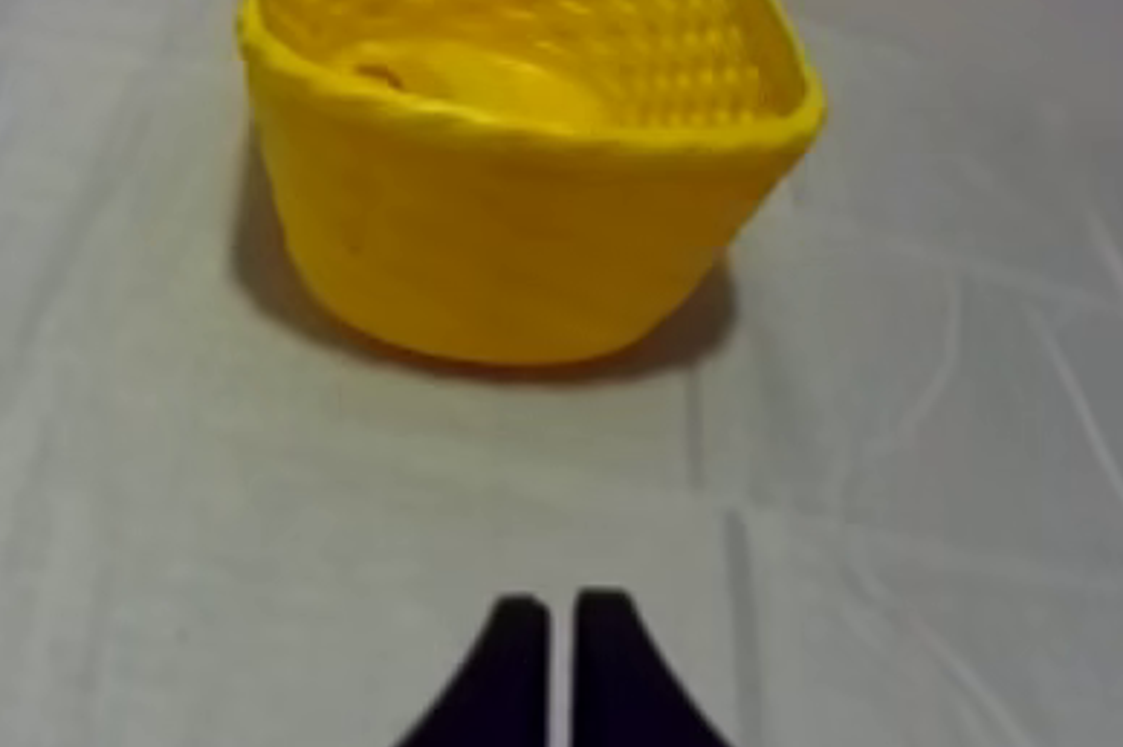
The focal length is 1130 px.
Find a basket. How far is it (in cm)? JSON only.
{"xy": [499, 256], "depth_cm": 31.4}
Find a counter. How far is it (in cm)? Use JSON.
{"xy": [1109, 513], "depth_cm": 40.8}
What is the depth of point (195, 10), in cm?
45.7
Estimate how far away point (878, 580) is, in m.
0.352
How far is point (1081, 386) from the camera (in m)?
0.458
